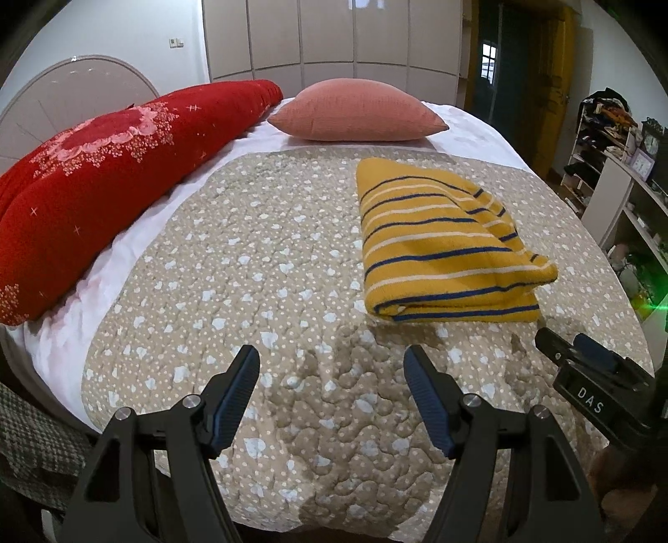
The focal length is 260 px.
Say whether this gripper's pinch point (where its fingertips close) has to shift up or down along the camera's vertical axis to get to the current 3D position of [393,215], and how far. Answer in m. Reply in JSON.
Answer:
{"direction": "up", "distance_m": 0.101}

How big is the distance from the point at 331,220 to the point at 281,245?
0.081m

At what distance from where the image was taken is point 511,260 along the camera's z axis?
197 millimetres

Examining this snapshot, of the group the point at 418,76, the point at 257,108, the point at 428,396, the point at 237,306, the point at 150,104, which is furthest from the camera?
the point at 418,76

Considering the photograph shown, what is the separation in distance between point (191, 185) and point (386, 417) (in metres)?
0.540

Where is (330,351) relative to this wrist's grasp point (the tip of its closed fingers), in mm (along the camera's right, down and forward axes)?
(-1, 26, 83)

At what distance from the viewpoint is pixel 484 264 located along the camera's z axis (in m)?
0.207

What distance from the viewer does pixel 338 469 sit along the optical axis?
0.151m

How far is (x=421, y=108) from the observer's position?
46.9cm

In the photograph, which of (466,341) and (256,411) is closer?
(256,411)

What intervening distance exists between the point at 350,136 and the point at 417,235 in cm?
43.9

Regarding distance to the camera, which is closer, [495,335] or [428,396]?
[428,396]

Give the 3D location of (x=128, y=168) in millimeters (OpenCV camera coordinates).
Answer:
(-365, -202, 319)

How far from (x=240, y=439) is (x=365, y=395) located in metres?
0.105

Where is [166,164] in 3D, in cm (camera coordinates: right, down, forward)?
(-33.4, -23.6, 40.3)

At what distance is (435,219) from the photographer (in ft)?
0.775

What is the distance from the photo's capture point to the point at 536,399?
164 millimetres

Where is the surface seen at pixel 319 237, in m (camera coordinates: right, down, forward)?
(-0.015, -0.056, 0.323)

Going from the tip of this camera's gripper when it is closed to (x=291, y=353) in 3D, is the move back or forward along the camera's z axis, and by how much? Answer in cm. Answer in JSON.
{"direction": "forward", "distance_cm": 8.2}

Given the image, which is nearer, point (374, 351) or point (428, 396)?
point (428, 396)

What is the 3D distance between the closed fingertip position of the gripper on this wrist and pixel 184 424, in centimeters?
8.4

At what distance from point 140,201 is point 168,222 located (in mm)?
104

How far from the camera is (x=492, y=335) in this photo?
21.7 cm

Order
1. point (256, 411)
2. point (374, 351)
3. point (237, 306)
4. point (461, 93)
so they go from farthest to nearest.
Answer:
1. point (461, 93)
2. point (237, 306)
3. point (374, 351)
4. point (256, 411)

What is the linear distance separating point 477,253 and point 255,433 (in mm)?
243

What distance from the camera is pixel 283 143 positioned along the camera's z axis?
0.588m

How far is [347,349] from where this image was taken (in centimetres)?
21.2
